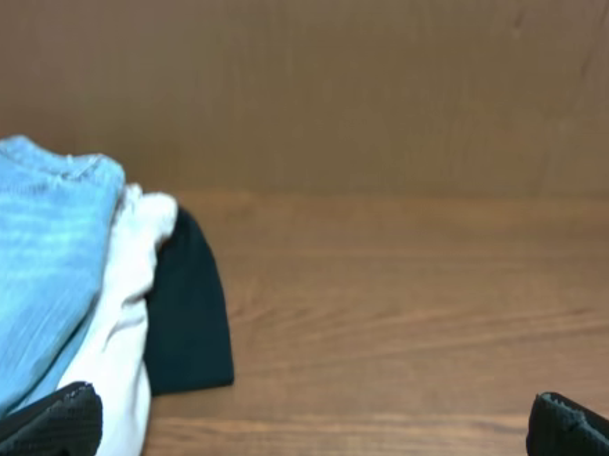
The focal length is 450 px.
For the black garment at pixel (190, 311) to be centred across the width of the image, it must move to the right.
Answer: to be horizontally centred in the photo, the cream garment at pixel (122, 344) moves right.
